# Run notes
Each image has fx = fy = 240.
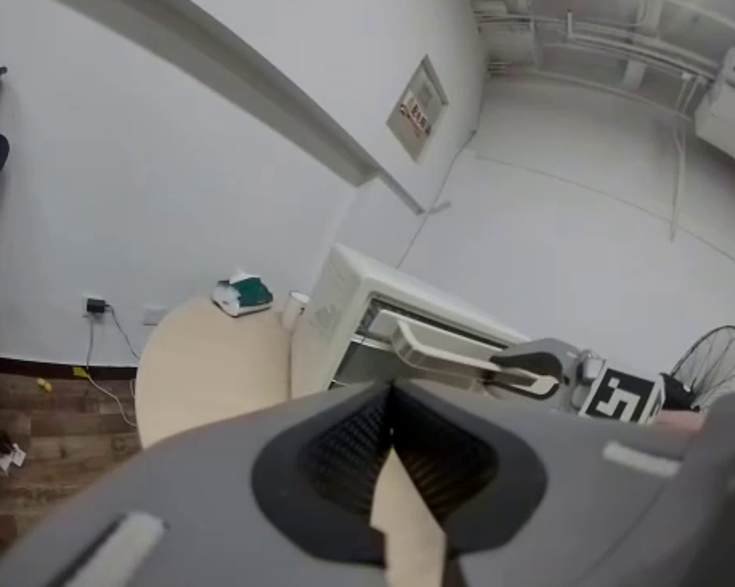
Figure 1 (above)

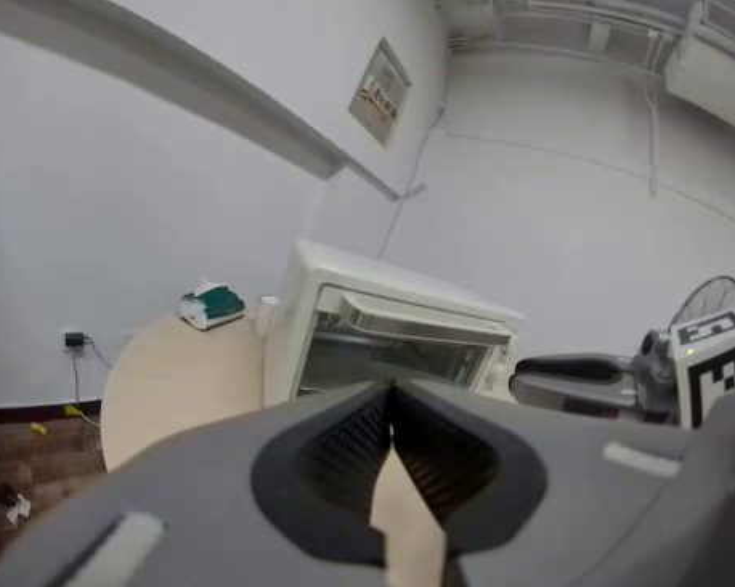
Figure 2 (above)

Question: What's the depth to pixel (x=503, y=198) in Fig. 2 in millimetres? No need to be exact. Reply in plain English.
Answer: Relative to the camera, pixel (x=503, y=198) in Fig. 2 sits at a depth of 1434mm.

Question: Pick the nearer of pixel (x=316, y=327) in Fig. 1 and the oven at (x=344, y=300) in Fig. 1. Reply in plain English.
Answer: Of pixel (x=316, y=327) in Fig. 1 and the oven at (x=344, y=300) in Fig. 1, the shallower in depth is the oven at (x=344, y=300) in Fig. 1.

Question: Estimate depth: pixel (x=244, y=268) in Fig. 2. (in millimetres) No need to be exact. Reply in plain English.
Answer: From where the picture was taken, pixel (x=244, y=268) in Fig. 2 is about 1117mm away.

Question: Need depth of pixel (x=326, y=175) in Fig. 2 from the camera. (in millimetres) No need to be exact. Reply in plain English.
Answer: The estimated depth of pixel (x=326, y=175) in Fig. 2 from the camera is 1280mm.

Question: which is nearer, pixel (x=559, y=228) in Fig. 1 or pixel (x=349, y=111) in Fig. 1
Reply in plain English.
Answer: From the camera's viewpoint, the closer of pixel (x=559, y=228) in Fig. 1 and pixel (x=349, y=111) in Fig. 1 is pixel (x=349, y=111) in Fig. 1.

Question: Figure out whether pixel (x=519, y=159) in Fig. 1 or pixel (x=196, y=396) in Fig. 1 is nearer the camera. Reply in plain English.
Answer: Checking pixel (x=196, y=396) in Fig. 1 against pixel (x=519, y=159) in Fig. 1, the one with less depth is pixel (x=196, y=396) in Fig. 1.

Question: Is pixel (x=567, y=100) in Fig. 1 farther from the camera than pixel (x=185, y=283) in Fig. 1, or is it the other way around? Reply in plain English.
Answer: Given pixel (x=567, y=100) in Fig. 1 and pixel (x=185, y=283) in Fig. 1, the farther one from the lens is pixel (x=567, y=100) in Fig. 1.

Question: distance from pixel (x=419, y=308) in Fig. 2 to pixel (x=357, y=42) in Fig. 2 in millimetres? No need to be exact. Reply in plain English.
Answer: Measured in 3D, the distance from pixel (x=419, y=308) in Fig. 2 to pixel (x=357, y=42) in Fig. 2 is 1369mm.

